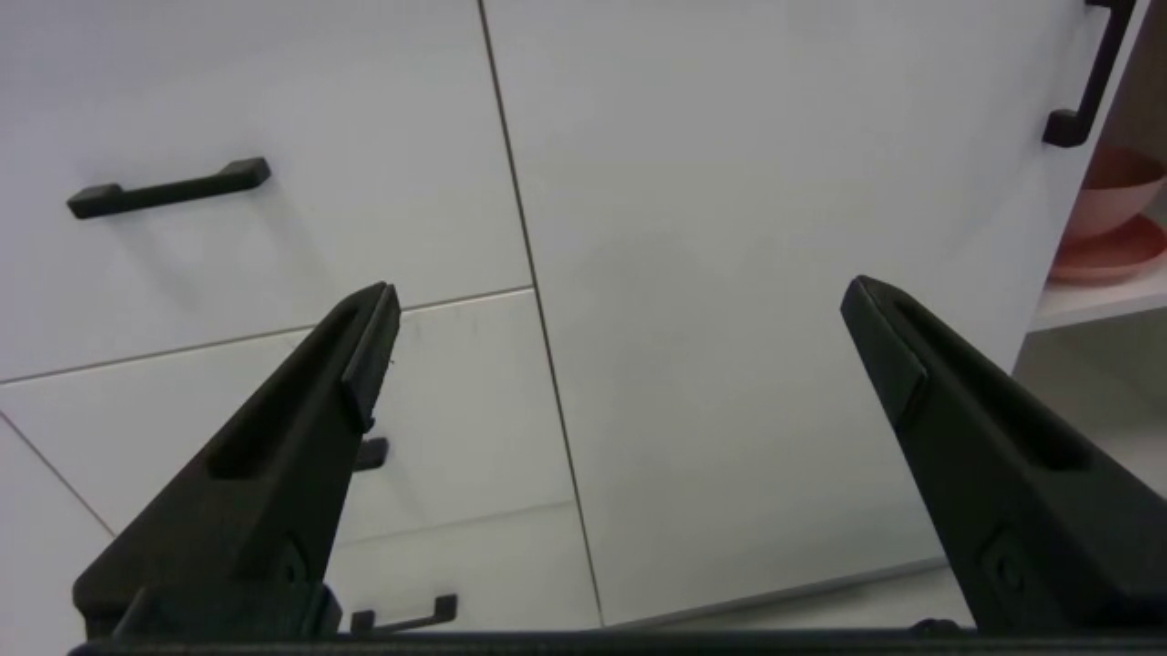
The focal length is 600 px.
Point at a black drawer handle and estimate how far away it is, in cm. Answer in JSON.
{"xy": [168, 188], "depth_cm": 32.1}
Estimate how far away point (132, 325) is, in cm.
38.7
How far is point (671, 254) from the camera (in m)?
0.408
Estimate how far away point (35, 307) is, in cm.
37.2
